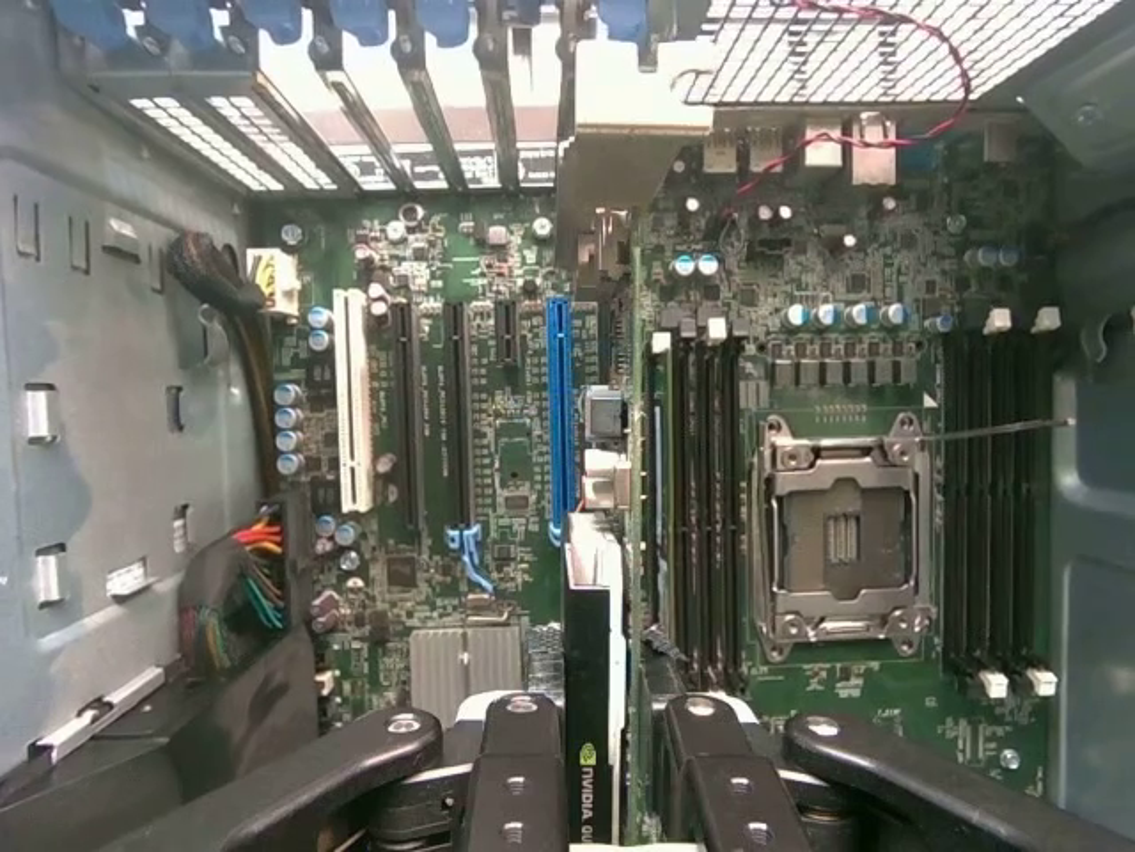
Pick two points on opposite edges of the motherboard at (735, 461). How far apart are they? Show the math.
Physical size ≈ 31.7 cm
Edge pixels: (279, 457), (1046, 465)
Size in the image = sqrt((1046 - 279)^2 + (465 - 457)^2) = 767 px
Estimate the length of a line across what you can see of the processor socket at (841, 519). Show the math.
Physical size ≈ 8.3 cm
Edge pixels: (839, 439), (845, 639)
Size in the image = sqrt((845 - 839)^2 + (639 - 439)^2) = 200 px
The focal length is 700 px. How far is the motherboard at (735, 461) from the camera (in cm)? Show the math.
Distance from the camera = focal length * physical size / size in the image = 700 * 31.7 / 767 = 28.9 cm
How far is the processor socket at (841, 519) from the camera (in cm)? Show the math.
Distance from the camera = focal length * physical size / size in the image = 700 * 8.3 / 200 = 29.1 cm
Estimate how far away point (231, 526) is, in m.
0.255
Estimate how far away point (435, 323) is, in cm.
28.1
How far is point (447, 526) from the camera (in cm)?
28.3
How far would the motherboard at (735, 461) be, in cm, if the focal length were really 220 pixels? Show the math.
Distance from the camera = focal length * physical size / size in the image = 220 * 31.7 / 767 = 9.1 cm
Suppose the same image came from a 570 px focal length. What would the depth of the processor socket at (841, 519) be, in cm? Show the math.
Distance from the camera = focal length * physical size / size in the image = 570 * 8.3 / 200 = 23.7 cm
